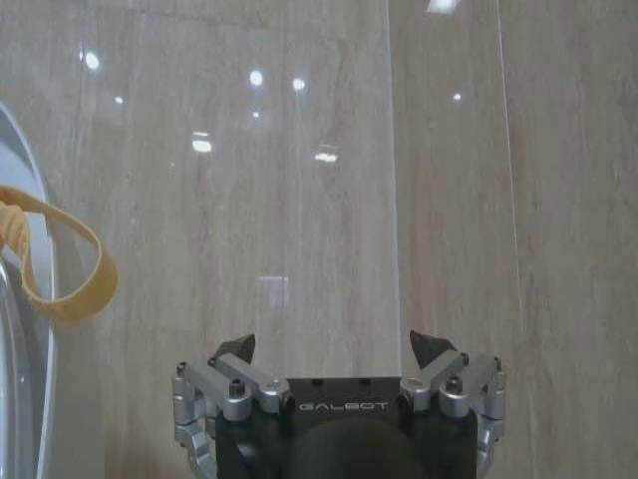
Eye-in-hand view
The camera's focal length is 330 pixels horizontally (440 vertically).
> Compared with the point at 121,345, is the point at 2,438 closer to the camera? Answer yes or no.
Yes.
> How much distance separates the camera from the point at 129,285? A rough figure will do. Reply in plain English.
Looks like 506 millimeters.
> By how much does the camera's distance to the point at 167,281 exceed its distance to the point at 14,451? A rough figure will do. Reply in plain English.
379 millimeters more distance.
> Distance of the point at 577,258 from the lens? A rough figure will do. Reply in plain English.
Around 259 millimeters.
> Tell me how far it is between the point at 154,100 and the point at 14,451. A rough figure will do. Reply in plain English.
I'd say 509 millimeters.
